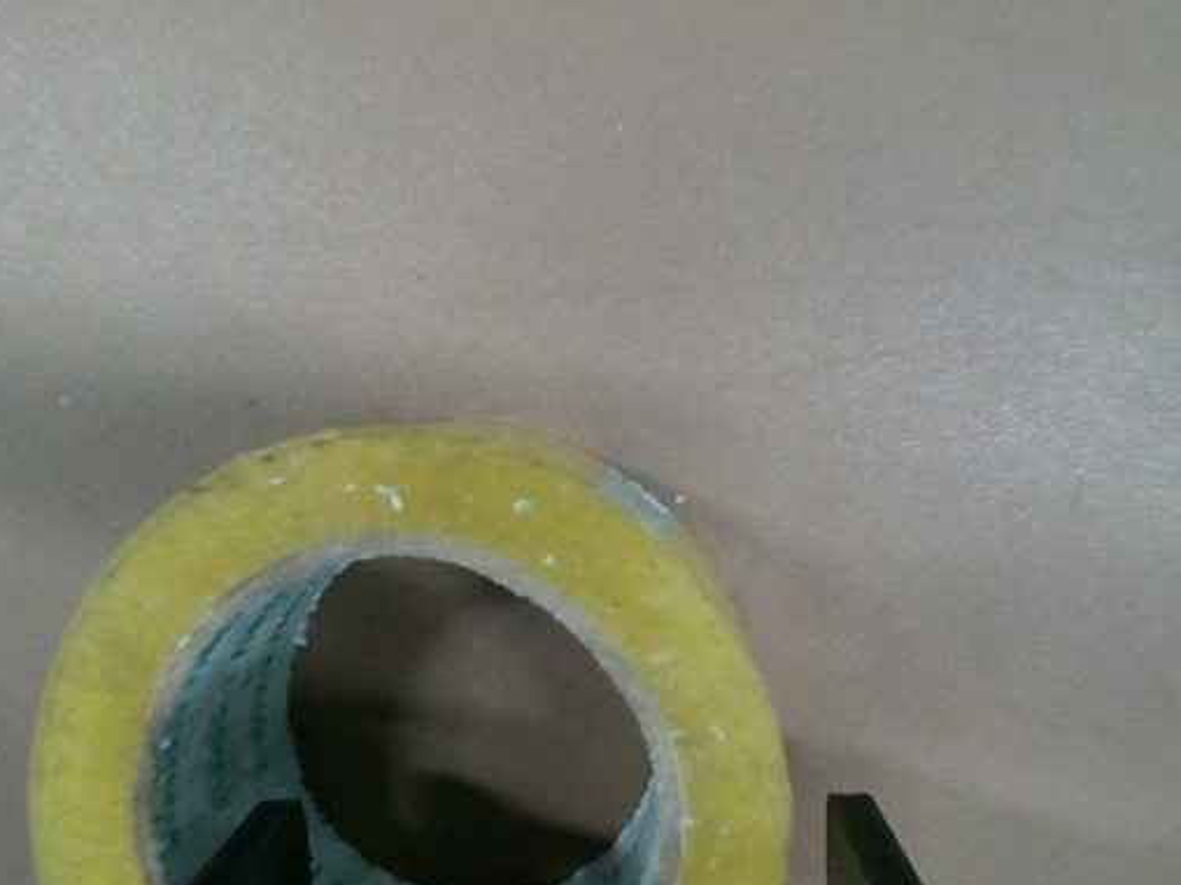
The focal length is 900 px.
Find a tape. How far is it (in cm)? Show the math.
Location: (164, 730)
Edge pixels: (38, 734), (776, 734)
Span in the image = 776 - 38 = 738 px
Physical span ≈ 10.8 cm
Distance = focal length · physical span / span in the image = 900 · 10.8 / 738 = 13.2 cm
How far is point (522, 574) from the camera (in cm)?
12.5
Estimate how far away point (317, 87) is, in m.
0.164
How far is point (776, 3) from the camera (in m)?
0.159
